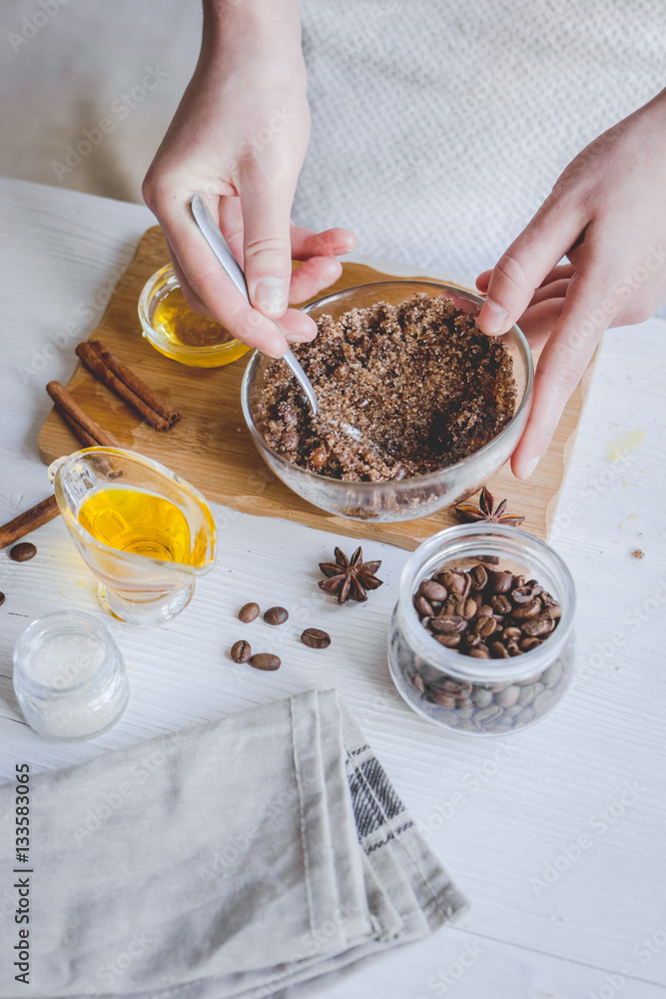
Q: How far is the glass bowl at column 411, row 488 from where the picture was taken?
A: 542mm.
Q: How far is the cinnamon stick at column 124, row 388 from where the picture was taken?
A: 637mm.
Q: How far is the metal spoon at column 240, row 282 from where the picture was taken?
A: 570mm.
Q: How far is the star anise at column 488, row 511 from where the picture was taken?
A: 593mm.
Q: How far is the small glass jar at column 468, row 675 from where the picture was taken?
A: 501mm.
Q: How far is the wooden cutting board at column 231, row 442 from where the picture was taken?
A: 626mm.
